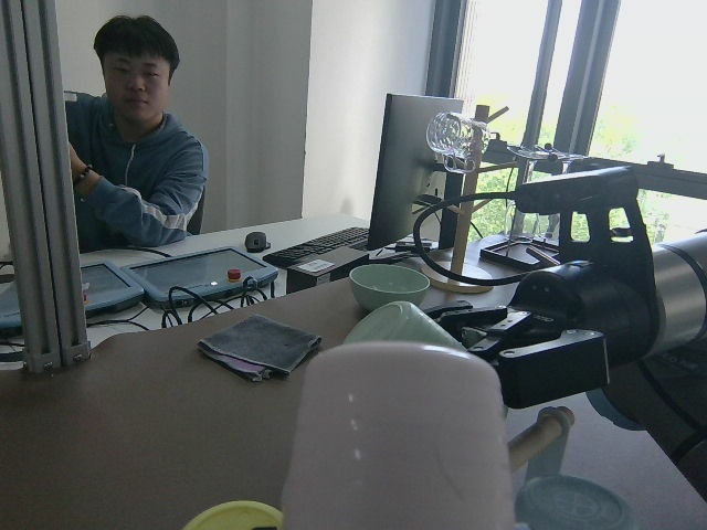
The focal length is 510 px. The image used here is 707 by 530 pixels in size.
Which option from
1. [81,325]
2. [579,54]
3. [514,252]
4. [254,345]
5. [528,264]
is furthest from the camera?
[579,54]

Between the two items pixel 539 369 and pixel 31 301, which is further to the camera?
pixel 31 301

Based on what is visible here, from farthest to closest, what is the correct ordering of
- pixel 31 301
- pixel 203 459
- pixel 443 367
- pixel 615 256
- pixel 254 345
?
pixel 254 345 → pixel 31 301 → pixel 203 459 → pixel 615 256 → pixel 443 367

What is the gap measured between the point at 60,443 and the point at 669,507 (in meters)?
0.581

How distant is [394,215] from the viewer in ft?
3.728

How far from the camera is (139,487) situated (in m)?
0.451

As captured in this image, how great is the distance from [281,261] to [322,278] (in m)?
0.223

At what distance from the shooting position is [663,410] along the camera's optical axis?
14.50 inches

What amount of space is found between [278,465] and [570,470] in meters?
0.291

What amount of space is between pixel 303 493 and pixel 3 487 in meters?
0.457

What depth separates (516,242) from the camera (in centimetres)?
126.1

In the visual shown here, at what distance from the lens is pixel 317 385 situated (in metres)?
0.125

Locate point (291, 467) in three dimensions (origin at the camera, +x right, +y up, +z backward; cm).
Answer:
(-1.5, -4.7, -12.0)

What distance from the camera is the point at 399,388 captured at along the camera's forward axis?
0.117 m

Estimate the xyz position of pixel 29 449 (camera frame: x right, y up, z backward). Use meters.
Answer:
(-0.306, -0.172, -0.482)

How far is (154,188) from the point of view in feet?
4.791

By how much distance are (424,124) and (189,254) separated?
64.5 cm

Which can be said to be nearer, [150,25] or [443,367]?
[443,367]

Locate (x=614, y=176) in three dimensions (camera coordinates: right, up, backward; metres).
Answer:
(0.168, 0.059, -0.331)

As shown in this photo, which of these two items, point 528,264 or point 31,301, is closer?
point 31,301

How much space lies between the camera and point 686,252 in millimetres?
339

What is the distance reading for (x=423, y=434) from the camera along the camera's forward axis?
0.364 feet

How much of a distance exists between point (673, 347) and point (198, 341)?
54.5cm
